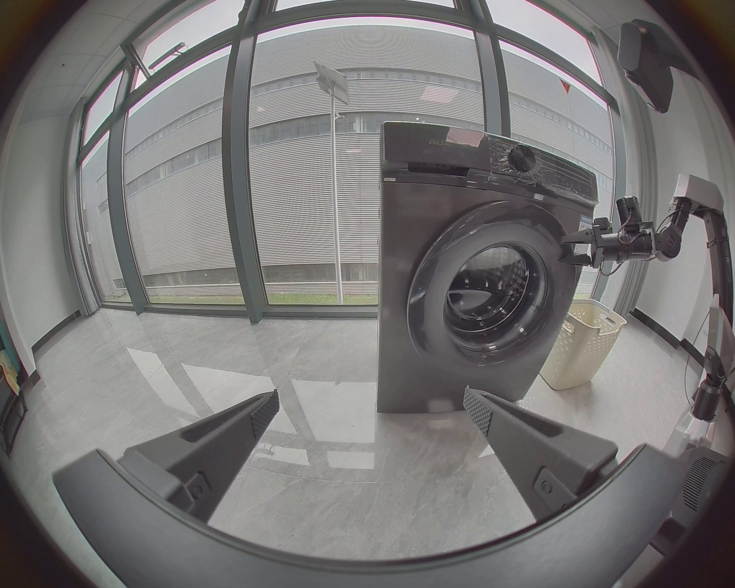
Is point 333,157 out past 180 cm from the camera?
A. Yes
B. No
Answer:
B.
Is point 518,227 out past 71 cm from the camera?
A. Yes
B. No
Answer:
B.
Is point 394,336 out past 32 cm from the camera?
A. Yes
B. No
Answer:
A.
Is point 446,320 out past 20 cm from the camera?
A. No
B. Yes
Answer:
B.
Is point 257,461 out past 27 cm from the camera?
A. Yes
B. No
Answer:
A.
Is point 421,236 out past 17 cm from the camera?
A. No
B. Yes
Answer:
B.
